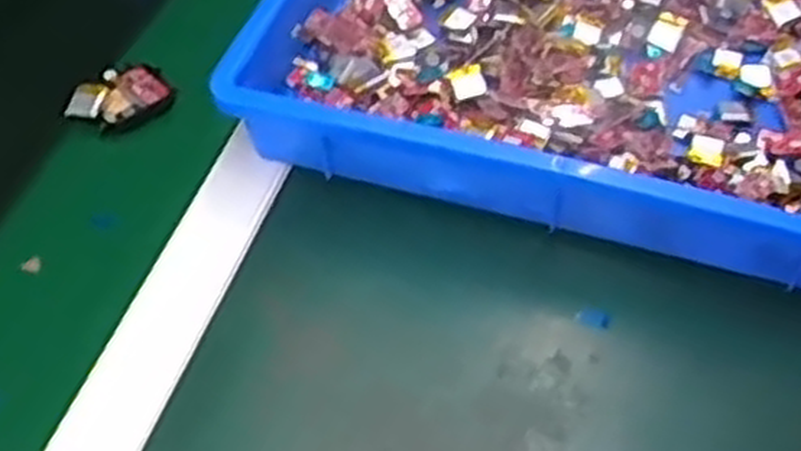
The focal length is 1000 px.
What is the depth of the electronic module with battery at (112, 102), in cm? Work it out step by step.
Endpoints: (65, 118), (158, 69)
Real size: about 6.2 cm
Apparent size = sqrt((158 - 65)^2 + (118 - 69)^2) = 105 px
Depth = focal length * real size / apparent size = 1000 * 6.2 / 105 = 59.0 cm
